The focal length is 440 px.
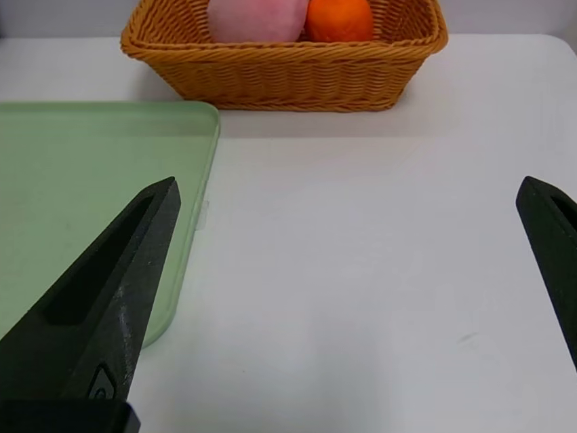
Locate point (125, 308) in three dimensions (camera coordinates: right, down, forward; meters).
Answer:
(-0.033, 0.019, 0.092)

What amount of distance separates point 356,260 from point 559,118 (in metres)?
0.282

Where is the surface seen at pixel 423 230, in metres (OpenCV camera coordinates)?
(0.105, 0.011, 0.339)

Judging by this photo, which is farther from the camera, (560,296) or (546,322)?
(546,322)

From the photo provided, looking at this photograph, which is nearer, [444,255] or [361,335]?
[361,335]

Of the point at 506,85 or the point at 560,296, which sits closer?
the point at 560,296

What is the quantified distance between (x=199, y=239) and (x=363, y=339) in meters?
0.143

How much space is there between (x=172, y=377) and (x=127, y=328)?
0.650 feet

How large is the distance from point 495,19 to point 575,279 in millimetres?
554

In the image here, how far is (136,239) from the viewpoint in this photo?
10.0 cm

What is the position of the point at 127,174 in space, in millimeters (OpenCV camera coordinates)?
(-139, -36, 389)

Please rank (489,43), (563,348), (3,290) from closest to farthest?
(563,348), (3,290), (489,43)

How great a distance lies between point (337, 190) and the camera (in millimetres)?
370

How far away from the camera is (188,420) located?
0.256 metres

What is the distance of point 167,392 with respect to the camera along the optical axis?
0.267 m

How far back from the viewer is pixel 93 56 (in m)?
0.551

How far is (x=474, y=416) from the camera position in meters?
0.249

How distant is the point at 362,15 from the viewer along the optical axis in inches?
17.11

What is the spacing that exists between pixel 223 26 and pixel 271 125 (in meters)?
0.105

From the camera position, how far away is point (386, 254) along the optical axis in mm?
325

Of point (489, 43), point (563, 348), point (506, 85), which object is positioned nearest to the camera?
point (563, 348)

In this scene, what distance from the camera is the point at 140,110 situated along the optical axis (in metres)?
0.451

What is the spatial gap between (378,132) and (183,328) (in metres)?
0.256
